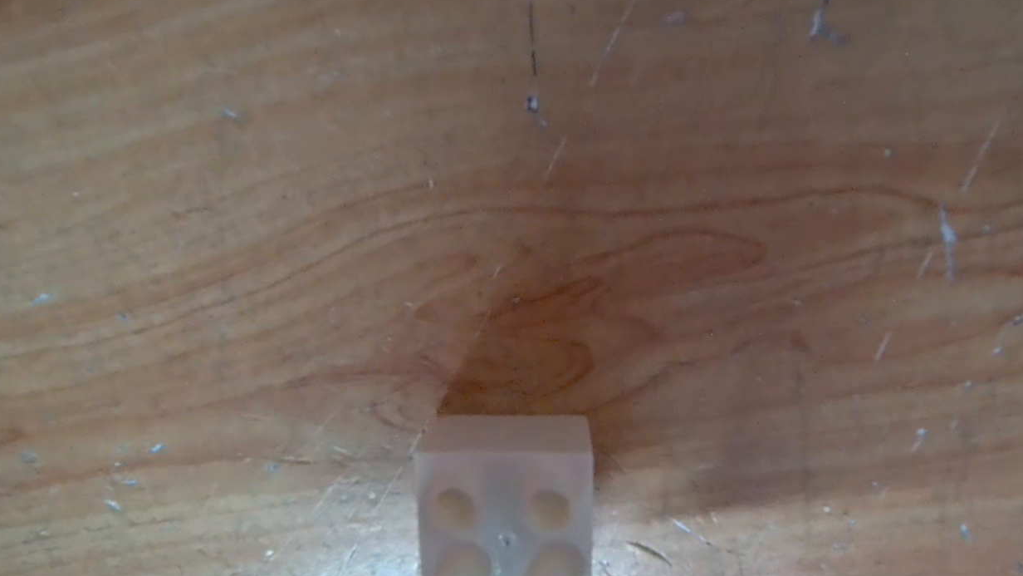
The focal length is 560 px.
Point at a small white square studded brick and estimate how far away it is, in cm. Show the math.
Pixel: (503, 472)
Endpoints: (418, 519), (591, 519)
Apparent size = 591 - 418 = 173 px
Actual size ≈ 3.1 cm
Distance = focal length * actual size / apparent size = 560 * 3.1 / 173 = 10.0 cm
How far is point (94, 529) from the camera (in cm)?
13.0
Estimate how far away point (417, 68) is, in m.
0.106
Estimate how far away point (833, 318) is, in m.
0.111
